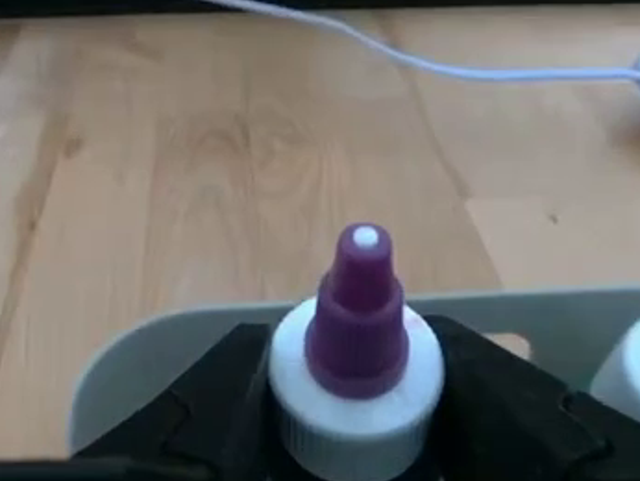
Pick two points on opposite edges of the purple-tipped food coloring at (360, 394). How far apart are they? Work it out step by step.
Actual size ≈ 2.3 cm
Edge pixels: (272, 392), (438, 396)
Size in the image = √((438 - 272)² + (396 - 392)²) = 166 px
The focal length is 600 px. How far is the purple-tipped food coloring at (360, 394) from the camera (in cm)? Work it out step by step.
Distance from the camera = focal length × actual size / size in the image = 600 × 2.3 / 166 = 8.3 cm
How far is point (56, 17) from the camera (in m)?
0.400
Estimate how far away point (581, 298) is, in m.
0.133
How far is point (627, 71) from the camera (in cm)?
31.8
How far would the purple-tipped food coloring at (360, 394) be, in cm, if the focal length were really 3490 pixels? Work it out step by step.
Distance from the camera = focal length × actual size / size in the image = 3490 × 2.3 / 166 = 48.4 cm
